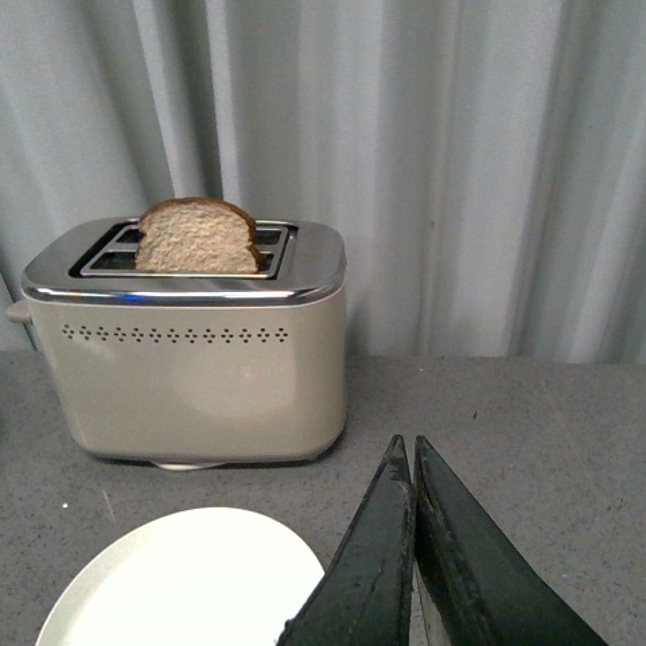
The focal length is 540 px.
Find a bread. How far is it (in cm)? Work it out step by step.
Pixel: (193, 234)
Edges: (142, 232), (251, 237)
Apparent size = √((251 − 142)² + (237 − 232)²) = 109 px
Real size ≈ 8.8 cm
Depth = focal length × real size / apparent size = 540 × 8.8 / 109 = 43.6 cm
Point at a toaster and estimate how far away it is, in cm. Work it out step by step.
Pixel: (181, 370)
Edges: (41, 343), (343, 343)
Apparent size = 343 − 41 = 302 px
Real size ≈ 23.8 cm
Depth = focal length × real size / apparent size = 540 × 23.8 / 302 = 42.6 cm
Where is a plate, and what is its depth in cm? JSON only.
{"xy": [213, 575], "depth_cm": 39.0}
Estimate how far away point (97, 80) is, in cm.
49.6
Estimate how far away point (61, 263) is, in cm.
42.2
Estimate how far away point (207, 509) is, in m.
0.421
